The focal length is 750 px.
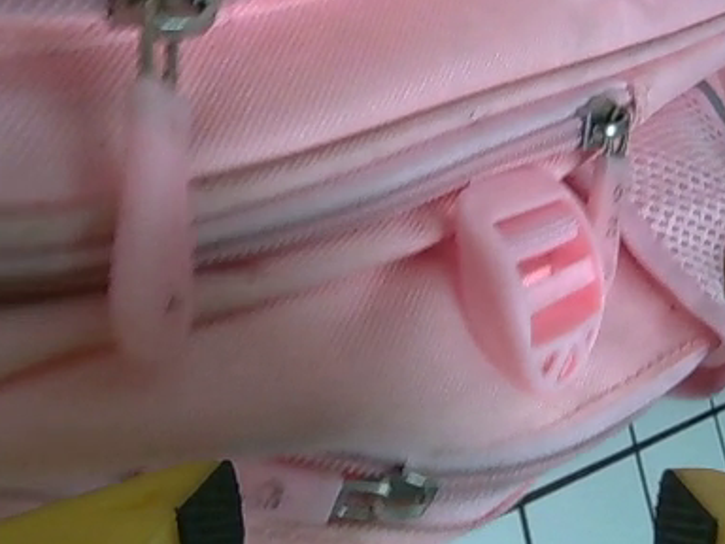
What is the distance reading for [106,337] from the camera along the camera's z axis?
0.105 metres

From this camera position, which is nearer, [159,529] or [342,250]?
[159,529]

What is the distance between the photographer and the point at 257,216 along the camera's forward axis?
0.109 meters

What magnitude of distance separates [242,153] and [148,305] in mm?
24

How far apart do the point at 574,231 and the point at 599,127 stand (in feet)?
0.084

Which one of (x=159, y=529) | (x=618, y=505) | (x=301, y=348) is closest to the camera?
(x=159, y=529)

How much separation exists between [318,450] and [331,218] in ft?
0.117

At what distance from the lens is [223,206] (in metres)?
0.106

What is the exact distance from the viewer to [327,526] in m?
0.124

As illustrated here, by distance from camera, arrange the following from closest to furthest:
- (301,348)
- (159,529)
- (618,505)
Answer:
(159,529)
(301,348)
(618,505)

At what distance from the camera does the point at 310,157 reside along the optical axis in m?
0.110

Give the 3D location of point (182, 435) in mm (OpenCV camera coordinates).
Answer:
(-25, 23, 108)

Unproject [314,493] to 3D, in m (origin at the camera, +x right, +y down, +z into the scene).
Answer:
(-0.007, 0.035, 0.121)

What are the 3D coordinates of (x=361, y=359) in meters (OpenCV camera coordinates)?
(0.000, 0.014, 0.121)

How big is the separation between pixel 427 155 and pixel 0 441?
0.235 ft

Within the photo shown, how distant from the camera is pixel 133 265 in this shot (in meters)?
0.097

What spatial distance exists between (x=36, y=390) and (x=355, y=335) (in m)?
0.046

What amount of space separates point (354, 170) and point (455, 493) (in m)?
0.058

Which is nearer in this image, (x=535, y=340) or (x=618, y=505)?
(x=535, y=340)

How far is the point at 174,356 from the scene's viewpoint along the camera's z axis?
4.24 inches

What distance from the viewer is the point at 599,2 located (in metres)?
0.147

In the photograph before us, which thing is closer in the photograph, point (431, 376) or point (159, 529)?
point (159, 529)

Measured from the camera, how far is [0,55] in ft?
0.320
